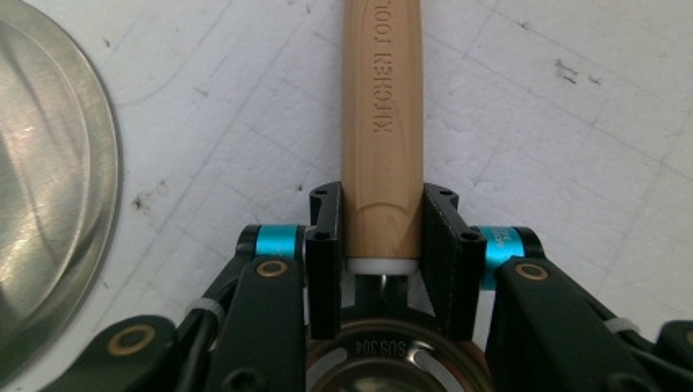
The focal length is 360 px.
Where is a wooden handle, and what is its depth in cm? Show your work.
Position in the image: (381, 61)
Opposite edges: (342, 129), (420, 129)
Apparent span = 420 - 342 = 78 px
True span ≈ 1.9 cm
Distance = focal length × true span / apparent span = 360 × 1.9 / 78 = 8.8 cm
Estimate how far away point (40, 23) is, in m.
0.121
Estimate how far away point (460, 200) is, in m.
0.112
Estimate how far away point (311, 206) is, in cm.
8.9
